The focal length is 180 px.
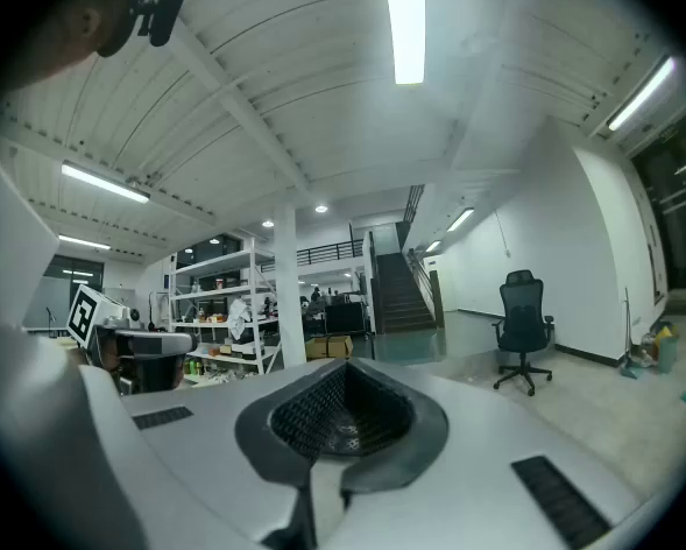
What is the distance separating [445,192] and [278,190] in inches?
104.62

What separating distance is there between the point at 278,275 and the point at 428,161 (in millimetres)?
2561

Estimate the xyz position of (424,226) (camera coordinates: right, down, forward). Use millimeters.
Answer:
(2045, -1218, 4088)

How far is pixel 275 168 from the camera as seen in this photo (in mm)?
1979

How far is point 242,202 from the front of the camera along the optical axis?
255.6 centimetres

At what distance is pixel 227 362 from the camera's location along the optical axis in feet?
8.044

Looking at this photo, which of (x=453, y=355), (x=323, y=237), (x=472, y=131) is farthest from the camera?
(x=323, y=237)

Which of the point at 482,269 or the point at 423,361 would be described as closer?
the point at 423,361

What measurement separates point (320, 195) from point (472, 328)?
354.1 cm

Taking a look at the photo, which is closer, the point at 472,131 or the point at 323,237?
the point at 472,131

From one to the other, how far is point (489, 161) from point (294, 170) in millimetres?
2703

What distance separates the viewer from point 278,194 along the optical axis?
246.3cm

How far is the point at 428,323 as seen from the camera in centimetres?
362.3

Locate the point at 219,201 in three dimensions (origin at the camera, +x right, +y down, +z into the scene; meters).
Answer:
(-1.975, -1.170, 2.376)

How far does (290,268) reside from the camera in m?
2.356

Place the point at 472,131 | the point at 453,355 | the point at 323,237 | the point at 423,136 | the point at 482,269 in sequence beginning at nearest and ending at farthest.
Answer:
the point at 472,131, the point at 423,136, the point at 453,355, the point at 482,269, the point at 323,237

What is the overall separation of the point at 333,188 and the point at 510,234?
305.9cm

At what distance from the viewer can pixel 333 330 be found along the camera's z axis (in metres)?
3.643

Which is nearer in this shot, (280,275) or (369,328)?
(280,275)

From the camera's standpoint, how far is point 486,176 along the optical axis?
7.251 feet

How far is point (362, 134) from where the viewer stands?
63.18 inches

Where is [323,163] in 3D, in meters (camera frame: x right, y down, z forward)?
(-0.262, -1.421, 2.027)

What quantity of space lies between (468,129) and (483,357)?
100.32 inches
